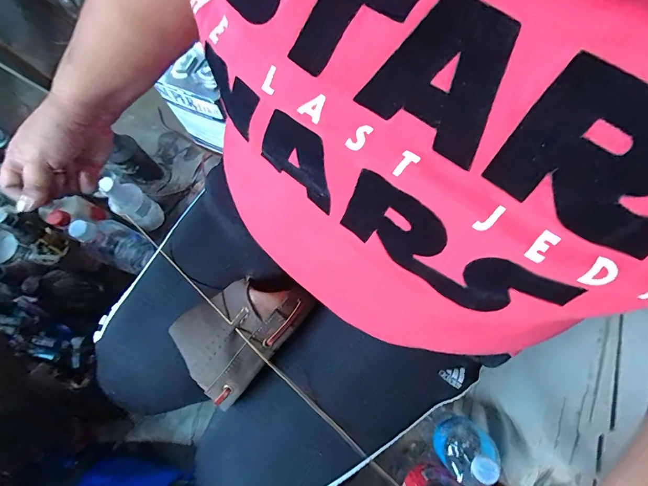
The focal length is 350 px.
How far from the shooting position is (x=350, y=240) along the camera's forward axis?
208 millimetres

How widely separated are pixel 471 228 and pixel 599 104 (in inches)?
2.35

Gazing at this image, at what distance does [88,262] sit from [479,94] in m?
0.78

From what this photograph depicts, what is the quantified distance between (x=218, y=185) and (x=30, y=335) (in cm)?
55.4

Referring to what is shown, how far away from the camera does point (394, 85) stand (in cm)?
14.7

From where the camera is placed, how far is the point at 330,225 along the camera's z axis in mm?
211

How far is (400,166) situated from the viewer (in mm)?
152

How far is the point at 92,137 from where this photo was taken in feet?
1.18

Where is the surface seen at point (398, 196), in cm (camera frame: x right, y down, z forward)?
(3.4, -2.1, 16.1)

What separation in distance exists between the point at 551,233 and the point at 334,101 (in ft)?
0.35

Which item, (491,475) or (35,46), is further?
(35,46)

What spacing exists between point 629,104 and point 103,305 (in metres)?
0.86

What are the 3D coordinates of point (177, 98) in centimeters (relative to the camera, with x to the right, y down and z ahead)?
(-28.4, -27.9, 67.8)

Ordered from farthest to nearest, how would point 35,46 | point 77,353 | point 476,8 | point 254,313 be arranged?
1. point 35,46
2. point 77,353
3. point 254,313
4. point 476,8

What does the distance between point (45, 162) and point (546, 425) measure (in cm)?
69.1

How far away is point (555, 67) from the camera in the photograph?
0.399ft

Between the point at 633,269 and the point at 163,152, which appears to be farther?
the point at 163,152

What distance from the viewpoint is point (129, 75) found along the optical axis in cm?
34.7

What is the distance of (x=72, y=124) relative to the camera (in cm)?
33.5

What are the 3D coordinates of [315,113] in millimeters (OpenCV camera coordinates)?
(-4, -60, 163)

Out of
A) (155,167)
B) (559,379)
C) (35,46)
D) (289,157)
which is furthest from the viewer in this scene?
(35,46)

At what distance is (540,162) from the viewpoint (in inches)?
5.29

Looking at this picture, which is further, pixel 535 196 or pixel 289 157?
pixel 289 157
